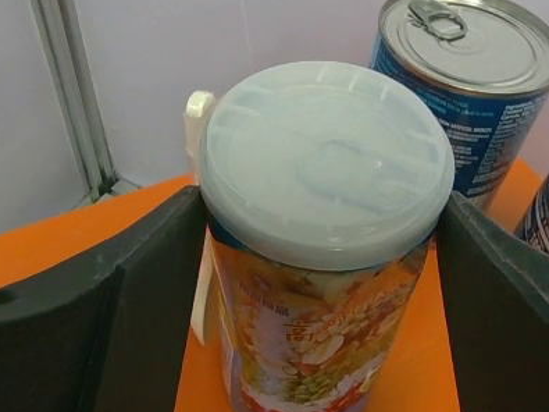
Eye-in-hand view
### Determine whether the translucent white lid at pixel (324, 163) is wider than 38 mm. (yes/no)
Yes.

### The translucent white lid at pixel (324, 163) is how far from the camera? Report lengths in millimeters.
132 mm or so.

### Guess how far the colourful can at pixel (482, 59) is from the lens. Report lengths in millimeters.
Close to 236 mm.

